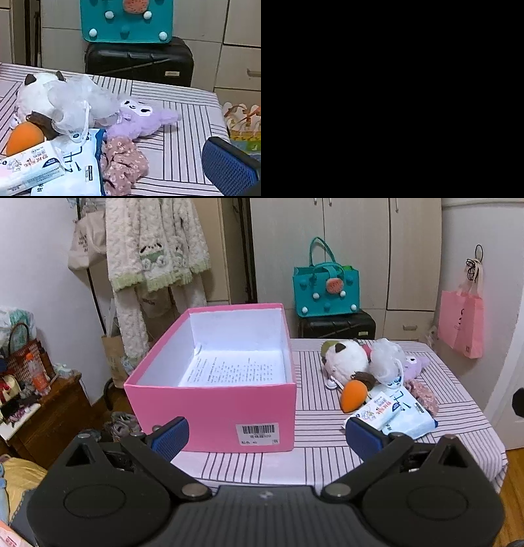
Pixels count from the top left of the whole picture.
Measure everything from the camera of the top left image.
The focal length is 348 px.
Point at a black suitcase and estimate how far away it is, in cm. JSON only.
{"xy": [139, 61], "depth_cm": 105.5}
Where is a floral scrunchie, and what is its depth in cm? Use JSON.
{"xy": [123, 166], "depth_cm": 34.7}
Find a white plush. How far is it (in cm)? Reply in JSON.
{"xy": [36, 97], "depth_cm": 42.4}
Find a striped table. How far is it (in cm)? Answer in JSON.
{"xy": [188, 187], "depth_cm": 36.0}
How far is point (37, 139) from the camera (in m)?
0.388
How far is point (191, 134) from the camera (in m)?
0.458
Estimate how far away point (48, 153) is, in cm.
34.9
